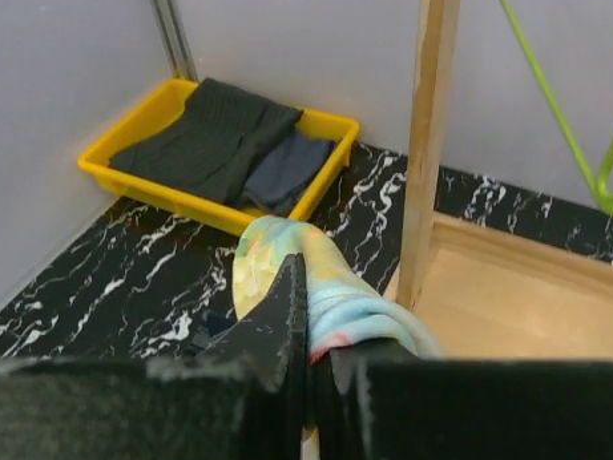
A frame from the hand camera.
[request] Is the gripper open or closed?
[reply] Closed on some cloth
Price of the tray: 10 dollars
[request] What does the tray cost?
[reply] 10 dollars
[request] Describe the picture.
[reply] A gripper holds a multicoloured pastel cloth above a black marbled surface, with a yellow tray of dark fabrics behind it and a light wooden frame or box to the right.
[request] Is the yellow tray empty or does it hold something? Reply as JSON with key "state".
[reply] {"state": "holds something"}
[request] Which has the larger distance to the camera, the floral cloth at pixel (265, 257) or the surface at (462, 327)? Return JSON.
[reply] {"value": "surface at (462, 327)"}
